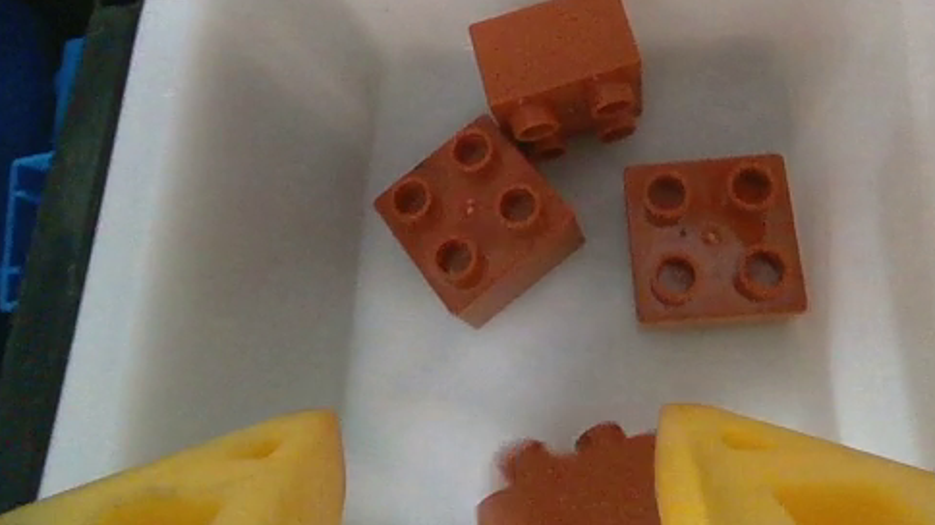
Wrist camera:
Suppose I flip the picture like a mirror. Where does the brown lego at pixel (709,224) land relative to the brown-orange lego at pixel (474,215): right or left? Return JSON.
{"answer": "left"}
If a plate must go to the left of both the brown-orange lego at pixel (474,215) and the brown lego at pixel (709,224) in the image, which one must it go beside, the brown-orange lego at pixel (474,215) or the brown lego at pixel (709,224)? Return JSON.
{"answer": "the brown-orange lego"}
